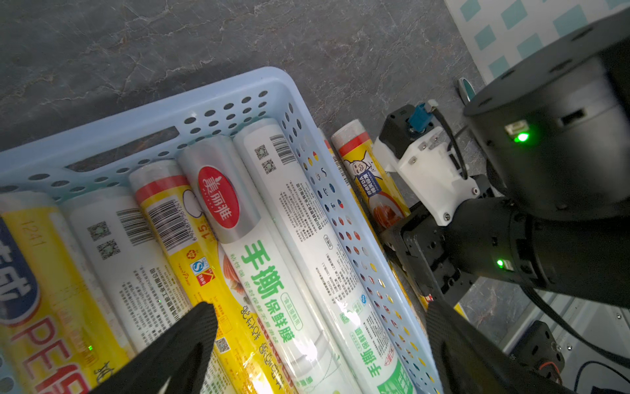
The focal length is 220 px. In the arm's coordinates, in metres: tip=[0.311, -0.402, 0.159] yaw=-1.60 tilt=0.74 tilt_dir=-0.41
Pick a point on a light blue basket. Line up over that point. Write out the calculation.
Light blue basket: pixel (213, 110)
Where the gripper would land: (281, 280)
Offset right in the picture ≈ -0.059 m
Offset up in the picture ≈ 0.119 m
Picture right, in the arm's axes = (cos(yaw), sin(yaw)) = (cos(-1.60), sin(-1.60)) = (-0.029, -1.000)
Picture up, in the arm's axes = (-sin(yaw), cos(yaw)) = (1.000, -0.029)
Move = offset right × picture right + offset up × picture up = -0.059 × (-0.029, -1.000) + 0.119 × (1.000, -0.029) = (0.121, 0.056) m
New position = tip + move = (0.311, -0.402) + (0.121, 0.056) = (0.432, -0.346) m
Length of the move = √(0.121² + 0.056²) = 0.133 m
Lined up before moving (within 0.02 m)? 0.133 ≥ 0.02, so no
